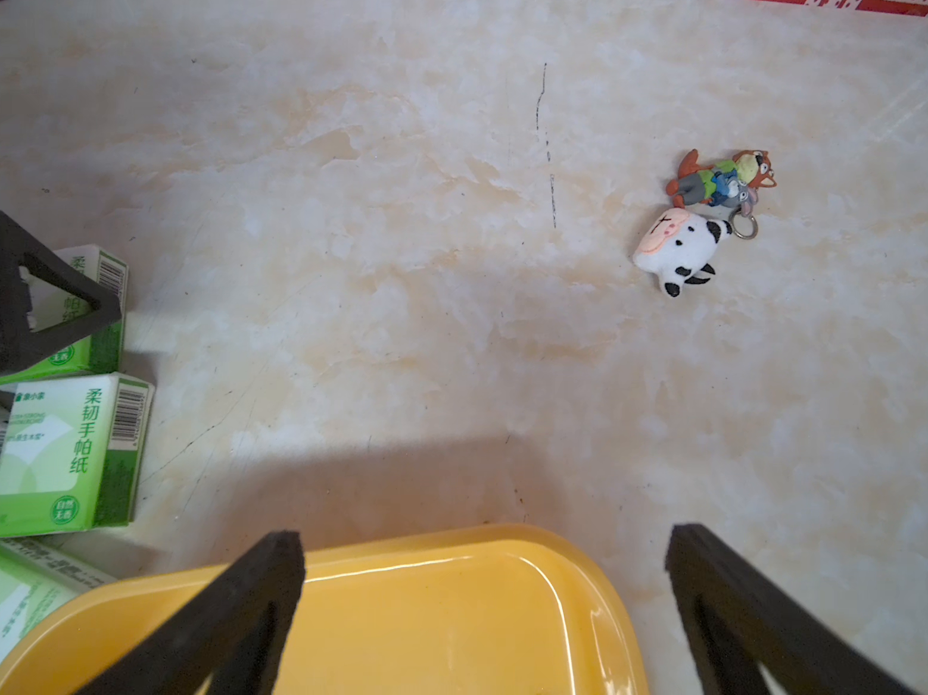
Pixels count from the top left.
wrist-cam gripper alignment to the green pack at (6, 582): Left: 22.8 centimeters / down: 9.8 centimeters
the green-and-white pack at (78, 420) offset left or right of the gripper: Left: 21.9 centimeters
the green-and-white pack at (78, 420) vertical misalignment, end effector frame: Down: 4.9 centimeters
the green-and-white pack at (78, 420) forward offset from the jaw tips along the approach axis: 11.0 centimeters
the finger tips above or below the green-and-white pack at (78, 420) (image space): Below
